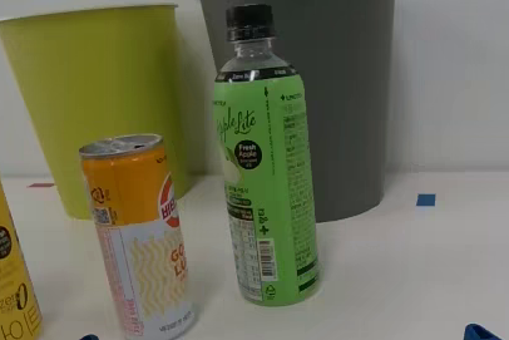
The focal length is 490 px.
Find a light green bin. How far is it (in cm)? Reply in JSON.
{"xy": [97, 100], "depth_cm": 52.2}
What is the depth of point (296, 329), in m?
0.334
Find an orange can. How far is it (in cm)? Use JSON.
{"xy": [139, 236], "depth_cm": 30.2}
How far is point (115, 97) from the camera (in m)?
0.525
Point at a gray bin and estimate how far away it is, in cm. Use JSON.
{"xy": [330, 89], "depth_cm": 45.3}
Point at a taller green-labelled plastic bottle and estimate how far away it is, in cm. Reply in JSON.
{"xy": [268, 164], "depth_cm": 32.3}
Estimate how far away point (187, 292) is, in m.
0.339
